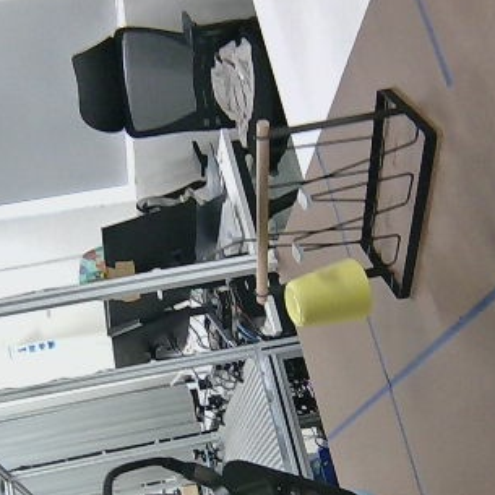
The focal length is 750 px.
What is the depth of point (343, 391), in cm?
130.8
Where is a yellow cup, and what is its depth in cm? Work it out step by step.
Pixel: (330, 294)
Opposite edges: (286, 299), (368, 287)
Size in the image = sqrt((368 - 286)^2 + (299 - 287)^2) = 83 px
True size: about 9.7 cm
Depth = focal length * true size / size in the image = 750 * 9.7 / 83 = 87.7 cm
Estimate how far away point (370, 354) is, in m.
1.135
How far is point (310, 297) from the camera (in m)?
0.880
